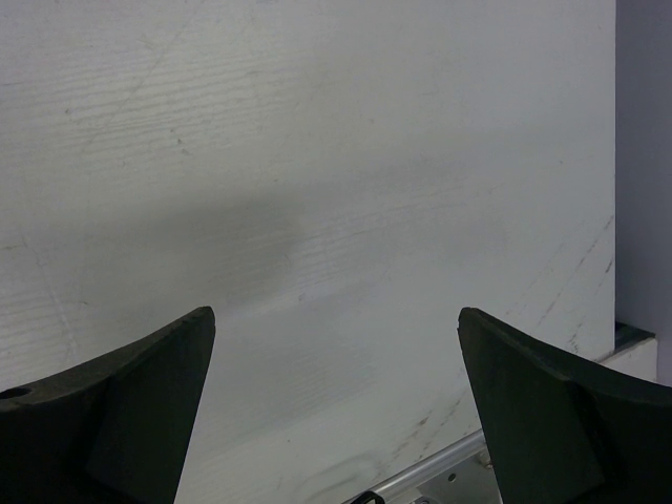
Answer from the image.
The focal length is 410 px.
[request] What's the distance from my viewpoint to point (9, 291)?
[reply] Roughly 0.173 m.
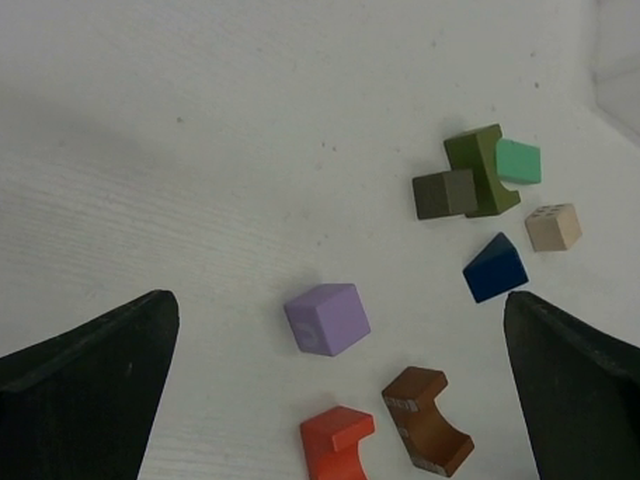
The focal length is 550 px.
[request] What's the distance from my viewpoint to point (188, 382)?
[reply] Roughly 0.268 m.
